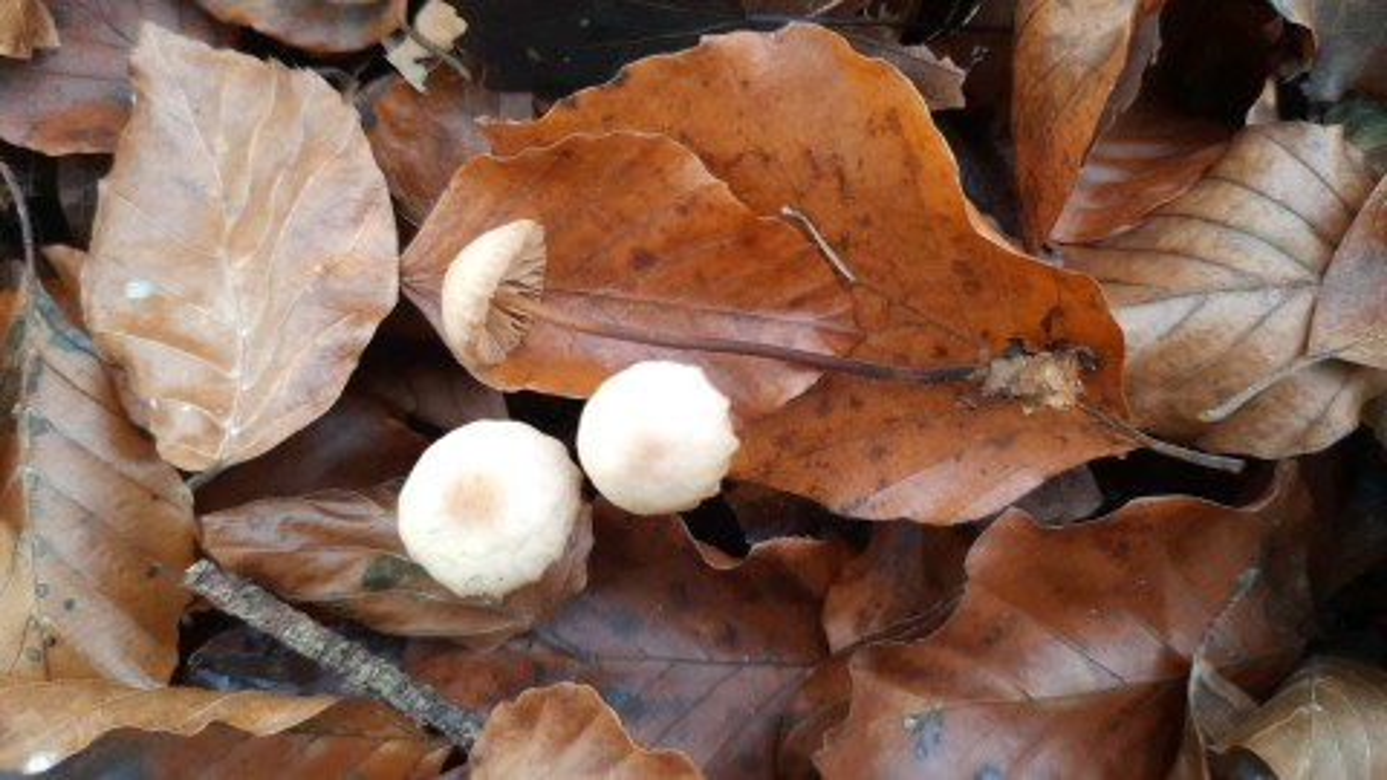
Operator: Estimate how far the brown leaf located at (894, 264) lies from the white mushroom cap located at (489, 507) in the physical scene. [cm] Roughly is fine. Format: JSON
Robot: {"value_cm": 7}
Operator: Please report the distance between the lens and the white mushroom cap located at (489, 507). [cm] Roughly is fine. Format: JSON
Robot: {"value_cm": 30}
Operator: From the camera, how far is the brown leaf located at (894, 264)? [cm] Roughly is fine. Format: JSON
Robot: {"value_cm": 31}
